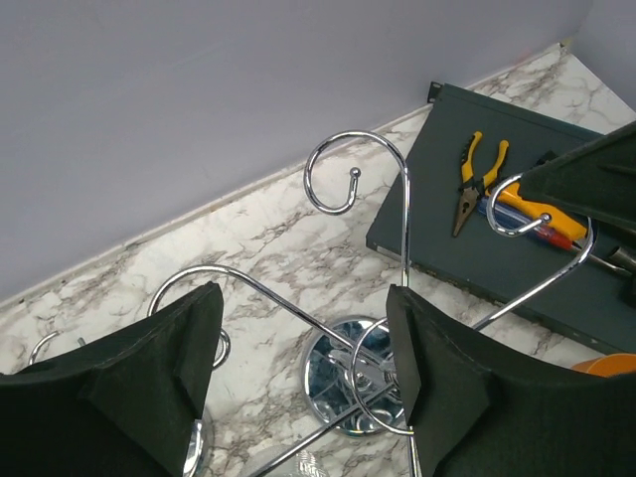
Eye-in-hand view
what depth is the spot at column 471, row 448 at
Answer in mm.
70 mm.

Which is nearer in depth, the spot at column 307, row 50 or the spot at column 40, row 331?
The spot at column 307, row 50.

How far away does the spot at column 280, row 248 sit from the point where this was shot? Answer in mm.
570 mm.

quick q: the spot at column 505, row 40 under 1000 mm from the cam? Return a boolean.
True

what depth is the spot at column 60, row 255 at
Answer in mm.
561 mm.

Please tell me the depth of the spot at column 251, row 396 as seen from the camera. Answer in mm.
498 mm.

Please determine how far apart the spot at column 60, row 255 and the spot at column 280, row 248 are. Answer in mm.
321 mm.

